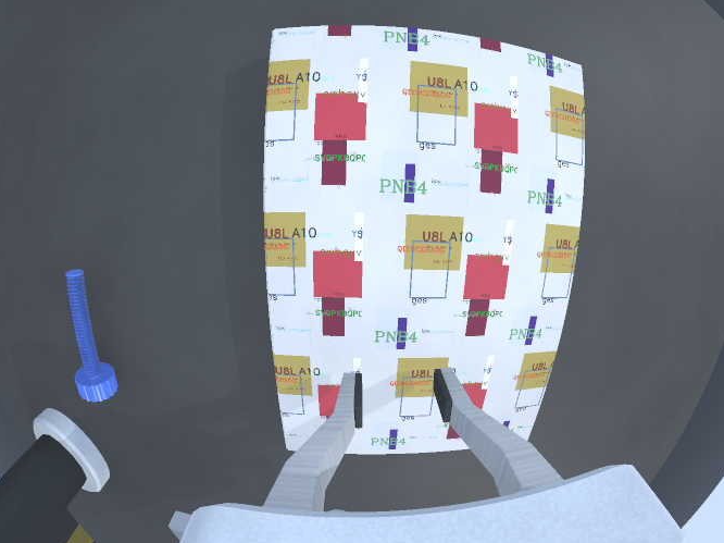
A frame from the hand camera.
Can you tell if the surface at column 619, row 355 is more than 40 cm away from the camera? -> no
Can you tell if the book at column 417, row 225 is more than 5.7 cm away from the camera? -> yes
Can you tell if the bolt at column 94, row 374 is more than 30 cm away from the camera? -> no
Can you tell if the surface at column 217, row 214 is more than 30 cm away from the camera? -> no
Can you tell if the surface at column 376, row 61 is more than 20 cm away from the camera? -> no
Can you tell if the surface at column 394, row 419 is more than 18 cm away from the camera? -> no
